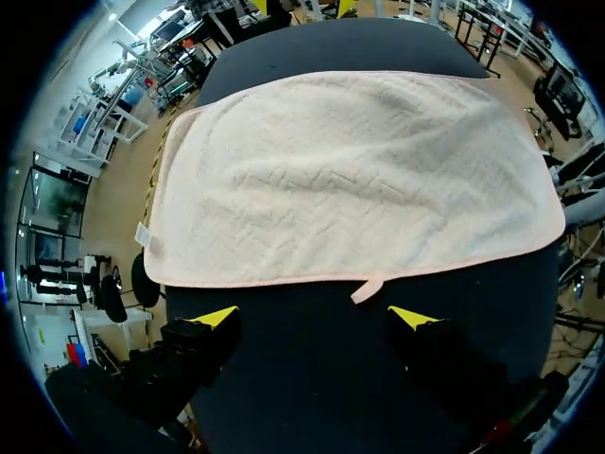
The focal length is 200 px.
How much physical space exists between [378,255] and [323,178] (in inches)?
4.09

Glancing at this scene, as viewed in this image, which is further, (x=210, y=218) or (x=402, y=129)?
(x=210, y=218)

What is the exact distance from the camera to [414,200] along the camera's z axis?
0.199m

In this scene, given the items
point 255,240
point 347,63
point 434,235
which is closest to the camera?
point 434,235

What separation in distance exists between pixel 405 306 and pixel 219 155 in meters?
0.317

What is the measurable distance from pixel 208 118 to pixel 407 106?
33.0 centimetres

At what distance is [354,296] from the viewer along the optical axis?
0.644 feet

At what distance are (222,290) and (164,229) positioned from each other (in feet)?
0.498

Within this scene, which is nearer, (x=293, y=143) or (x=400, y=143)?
(x=400, y=143)

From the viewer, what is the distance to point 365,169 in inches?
8.31

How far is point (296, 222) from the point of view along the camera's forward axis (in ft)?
0.722

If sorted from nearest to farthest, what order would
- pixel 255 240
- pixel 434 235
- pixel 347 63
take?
pixel 434 235, pixel 255 240, pixel 347 63

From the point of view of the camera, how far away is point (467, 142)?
193mm

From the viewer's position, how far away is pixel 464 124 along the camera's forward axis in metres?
0.194

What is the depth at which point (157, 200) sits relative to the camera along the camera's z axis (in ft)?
0.902

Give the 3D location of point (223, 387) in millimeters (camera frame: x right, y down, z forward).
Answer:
(-128, 228, 211)

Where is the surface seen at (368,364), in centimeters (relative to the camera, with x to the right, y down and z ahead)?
(6.5, 14.8, 18.5)

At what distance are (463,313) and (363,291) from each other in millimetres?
133

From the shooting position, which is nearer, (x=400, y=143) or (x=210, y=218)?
(x=400, y=143)

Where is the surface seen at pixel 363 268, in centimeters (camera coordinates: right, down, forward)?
(5.5, 3.5, 20.0)

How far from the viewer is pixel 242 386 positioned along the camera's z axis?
0.680ft

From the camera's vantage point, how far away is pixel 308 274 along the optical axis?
0.209m

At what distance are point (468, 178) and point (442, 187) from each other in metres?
0.048
